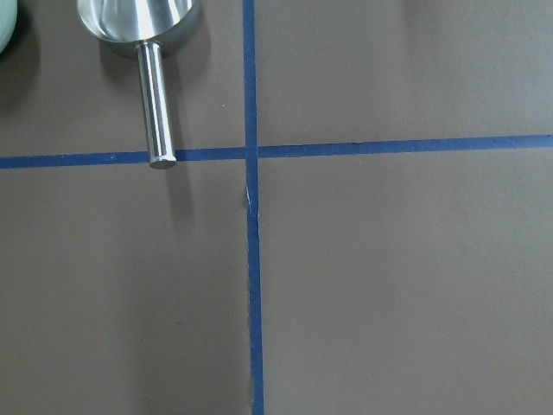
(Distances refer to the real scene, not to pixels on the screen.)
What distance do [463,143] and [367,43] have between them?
0.381 feet

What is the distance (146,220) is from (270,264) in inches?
4.30

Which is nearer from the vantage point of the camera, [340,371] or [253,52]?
[340,371]

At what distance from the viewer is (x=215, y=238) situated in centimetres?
33.1

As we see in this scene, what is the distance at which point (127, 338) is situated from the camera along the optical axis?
1.070 feet

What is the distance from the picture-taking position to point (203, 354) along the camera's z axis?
1.059ft

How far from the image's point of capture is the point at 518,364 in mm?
314

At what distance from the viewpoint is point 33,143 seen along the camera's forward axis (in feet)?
1.12

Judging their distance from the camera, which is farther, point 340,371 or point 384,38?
point 384,38

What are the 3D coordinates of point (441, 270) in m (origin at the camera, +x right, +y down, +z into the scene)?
(0.132, 0.052, 0.322)

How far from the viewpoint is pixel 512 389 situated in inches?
12.31

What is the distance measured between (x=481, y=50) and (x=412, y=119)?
84 millimetres

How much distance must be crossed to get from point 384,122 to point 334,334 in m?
0.18

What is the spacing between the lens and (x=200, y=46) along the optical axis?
1.130 ft

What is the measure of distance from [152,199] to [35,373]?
0.17 metres

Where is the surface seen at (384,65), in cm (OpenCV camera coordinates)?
(9.0, -11.9, 33.8)

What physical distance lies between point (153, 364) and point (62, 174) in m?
0.18

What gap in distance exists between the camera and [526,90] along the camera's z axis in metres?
0.33

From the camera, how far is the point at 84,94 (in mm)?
345

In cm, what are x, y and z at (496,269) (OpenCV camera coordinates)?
(17.6, 5.1, 32.1)
